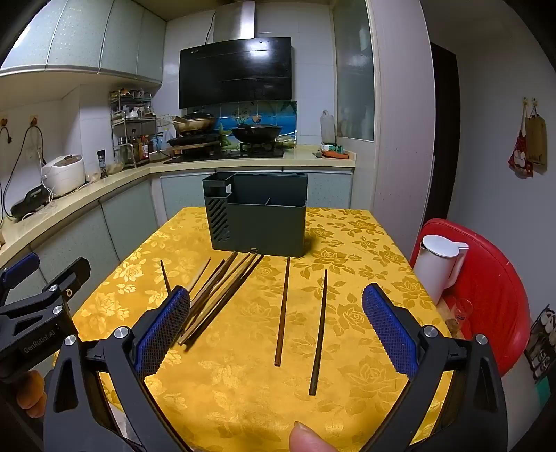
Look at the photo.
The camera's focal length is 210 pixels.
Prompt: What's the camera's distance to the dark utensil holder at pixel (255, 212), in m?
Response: Approx. 0.419m

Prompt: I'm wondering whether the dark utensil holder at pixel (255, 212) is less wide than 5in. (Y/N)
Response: N

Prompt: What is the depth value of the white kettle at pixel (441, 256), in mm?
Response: Approx. 469mm

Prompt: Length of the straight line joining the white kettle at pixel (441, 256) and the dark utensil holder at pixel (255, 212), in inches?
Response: Approx. 20.5in

